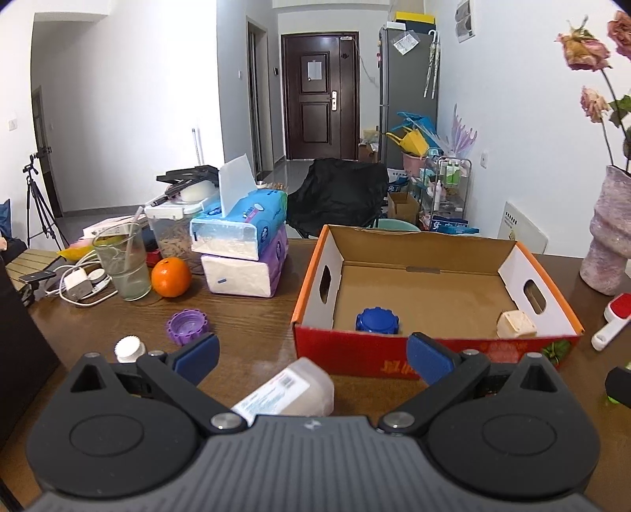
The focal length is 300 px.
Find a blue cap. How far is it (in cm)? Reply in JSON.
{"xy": [378, 321], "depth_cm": 34.7}
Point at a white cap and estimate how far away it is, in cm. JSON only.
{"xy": [128, 349], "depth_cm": 30.9}
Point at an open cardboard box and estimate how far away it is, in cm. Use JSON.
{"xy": [368, 352], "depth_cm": 27.2}
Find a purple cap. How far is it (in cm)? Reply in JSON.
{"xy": [187, 325], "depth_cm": 34.9}
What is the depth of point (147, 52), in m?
1.984
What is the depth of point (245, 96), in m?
2.860
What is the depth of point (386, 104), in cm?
255.7
